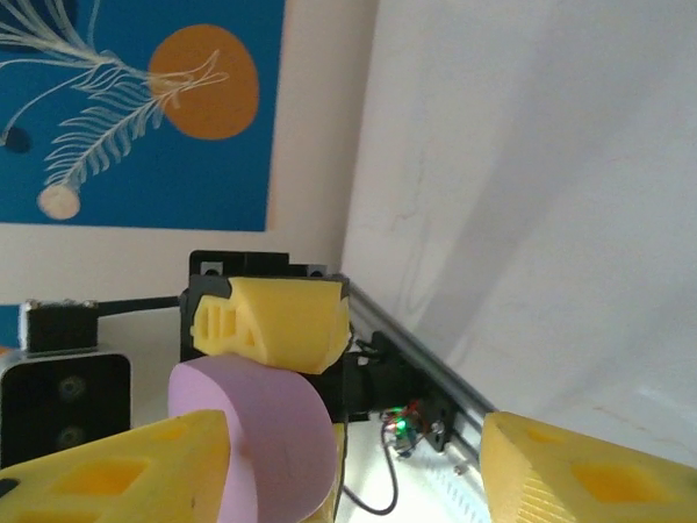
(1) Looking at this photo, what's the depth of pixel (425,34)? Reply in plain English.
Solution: Relative to the camera, pixel (425,34) sits at a depth of 580 mm.
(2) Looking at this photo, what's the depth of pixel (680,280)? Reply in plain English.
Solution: Relative to the camera, pixel (680,280) sits at a depth of 301 mm.
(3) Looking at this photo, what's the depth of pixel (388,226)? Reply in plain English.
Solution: Relative to the camera, pixel (388,226) sits at a depth of 662 mm.
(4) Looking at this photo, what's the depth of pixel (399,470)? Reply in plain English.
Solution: Relative to the camera, pixel (399,470) sits at a depth of 628 mm.
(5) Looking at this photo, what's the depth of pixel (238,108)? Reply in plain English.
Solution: Relative to the camera, pixel (238,108) sits at a depth of 713 mm.
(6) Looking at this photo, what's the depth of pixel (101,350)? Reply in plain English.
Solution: Relative to the camera, pixel (101,350) sits at a depth of 168 mm.
